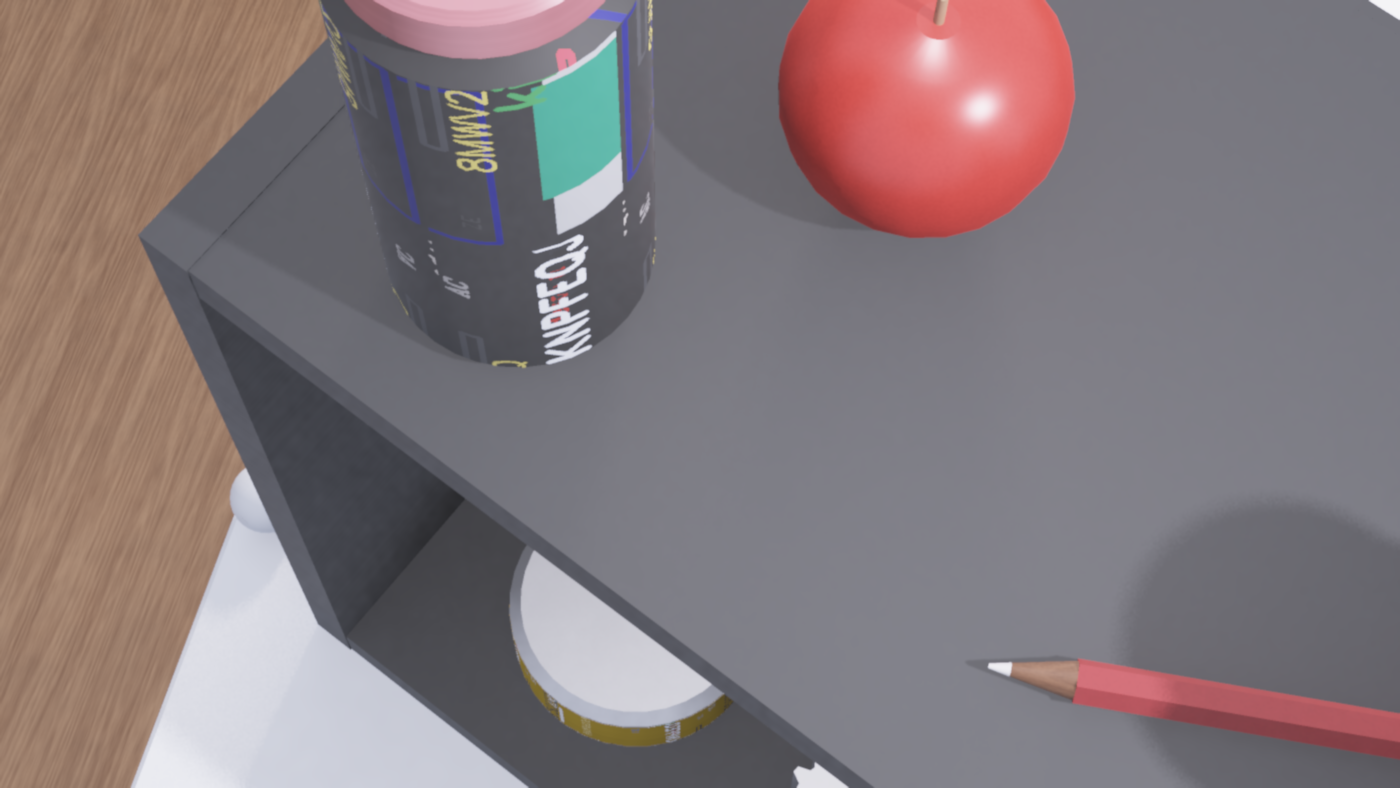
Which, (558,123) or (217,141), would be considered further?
(217,141)

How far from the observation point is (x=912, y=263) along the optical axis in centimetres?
57.6

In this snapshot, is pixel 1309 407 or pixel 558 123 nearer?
pixel 558 123

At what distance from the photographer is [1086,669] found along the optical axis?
529 mm

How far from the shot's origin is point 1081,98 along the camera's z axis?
59.3 cm

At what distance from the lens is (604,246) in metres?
0.518

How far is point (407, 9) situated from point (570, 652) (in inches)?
16.37

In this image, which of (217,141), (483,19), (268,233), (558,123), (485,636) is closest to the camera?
(483,19)

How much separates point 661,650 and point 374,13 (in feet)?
1.355

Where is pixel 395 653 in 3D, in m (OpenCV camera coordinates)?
(-0.105, 0.089, 0.847)

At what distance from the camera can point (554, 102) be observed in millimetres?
451

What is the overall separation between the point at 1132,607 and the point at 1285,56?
0.147m

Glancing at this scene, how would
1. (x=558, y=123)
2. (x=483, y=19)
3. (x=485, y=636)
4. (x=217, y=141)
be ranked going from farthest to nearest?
1. (x=217, y=141)
2. (x=485, y=636)
3. (x=558, y=123)
4. (x=483, y=19)

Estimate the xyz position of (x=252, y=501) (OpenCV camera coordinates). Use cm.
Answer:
(-15.6, 3.8, 85.9)

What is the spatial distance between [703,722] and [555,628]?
6.0 centimetres

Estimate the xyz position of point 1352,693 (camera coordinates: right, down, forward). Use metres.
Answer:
(0.143, 0.065, 0.538)

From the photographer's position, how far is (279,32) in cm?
193.0

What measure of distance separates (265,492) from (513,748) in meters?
0.153

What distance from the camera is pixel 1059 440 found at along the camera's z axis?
55.9 cm

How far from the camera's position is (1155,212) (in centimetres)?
58.1

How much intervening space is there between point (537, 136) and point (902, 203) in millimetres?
110

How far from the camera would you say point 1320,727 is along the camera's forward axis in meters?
0.525
